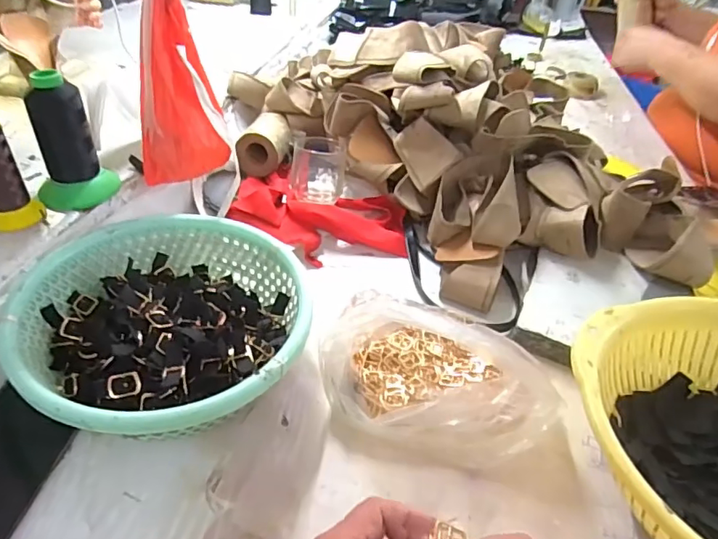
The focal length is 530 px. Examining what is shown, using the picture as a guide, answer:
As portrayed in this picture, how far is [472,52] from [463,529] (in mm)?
644

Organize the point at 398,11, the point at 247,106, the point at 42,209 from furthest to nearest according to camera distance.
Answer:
the point at 398,11
the point at 247,106
the point at 42,209

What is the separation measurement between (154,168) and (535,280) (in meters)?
0.48

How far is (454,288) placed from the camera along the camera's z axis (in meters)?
0.65

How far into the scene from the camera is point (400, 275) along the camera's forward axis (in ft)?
2.27

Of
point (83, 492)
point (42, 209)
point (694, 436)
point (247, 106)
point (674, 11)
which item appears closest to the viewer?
point (83, 492)

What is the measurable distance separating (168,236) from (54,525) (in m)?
0.31

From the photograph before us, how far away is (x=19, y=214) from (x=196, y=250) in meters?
0.19

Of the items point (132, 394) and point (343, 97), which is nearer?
point (132, 394)

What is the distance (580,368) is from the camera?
0.44 m

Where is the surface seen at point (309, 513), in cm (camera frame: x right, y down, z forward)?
(-4.1, 20.2, 43.4)

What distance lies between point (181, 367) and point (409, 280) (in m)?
0.33

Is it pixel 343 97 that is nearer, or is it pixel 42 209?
pixel 42 209

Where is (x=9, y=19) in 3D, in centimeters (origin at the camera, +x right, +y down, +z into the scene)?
(-54.9, -39.3, 79.6)

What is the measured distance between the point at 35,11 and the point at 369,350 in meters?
0.78

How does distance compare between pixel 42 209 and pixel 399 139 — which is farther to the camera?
pixel 399 139

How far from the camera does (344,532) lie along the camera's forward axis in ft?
1.14

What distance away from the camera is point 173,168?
617 millimetres

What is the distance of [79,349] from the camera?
0.48 m

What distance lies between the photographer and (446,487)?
46.3cm

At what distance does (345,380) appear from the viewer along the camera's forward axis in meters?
0.50

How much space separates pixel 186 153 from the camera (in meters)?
0.61

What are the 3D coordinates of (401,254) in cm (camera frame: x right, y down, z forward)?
(5.8, -2.0, 72.5)
